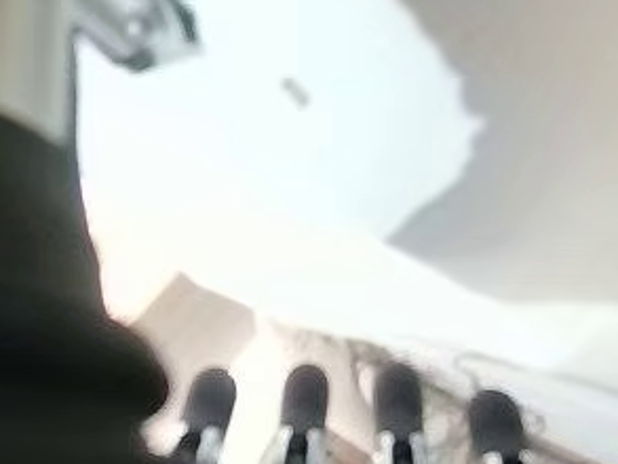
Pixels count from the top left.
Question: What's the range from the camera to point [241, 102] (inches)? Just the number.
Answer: 14.3

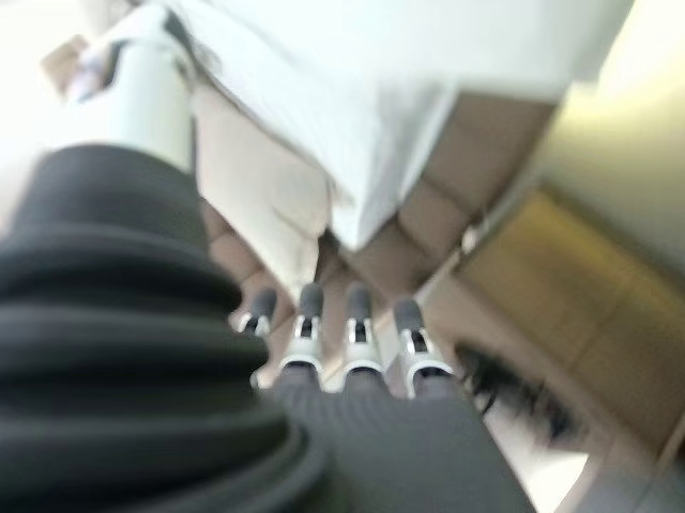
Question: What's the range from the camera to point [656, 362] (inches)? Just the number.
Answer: 21.3

